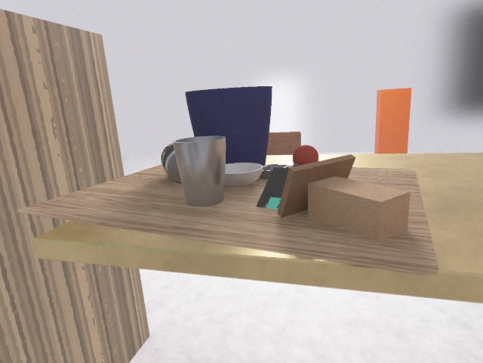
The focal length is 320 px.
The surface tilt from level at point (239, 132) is 82°.
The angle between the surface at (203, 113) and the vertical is 6°.
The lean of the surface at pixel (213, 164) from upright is 6°.
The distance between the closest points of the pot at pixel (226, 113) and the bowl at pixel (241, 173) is 6 cm.
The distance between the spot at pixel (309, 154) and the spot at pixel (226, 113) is 20 cm.
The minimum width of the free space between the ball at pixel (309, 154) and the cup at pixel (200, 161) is 20 cm.
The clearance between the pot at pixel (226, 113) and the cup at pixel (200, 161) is 15 cm.
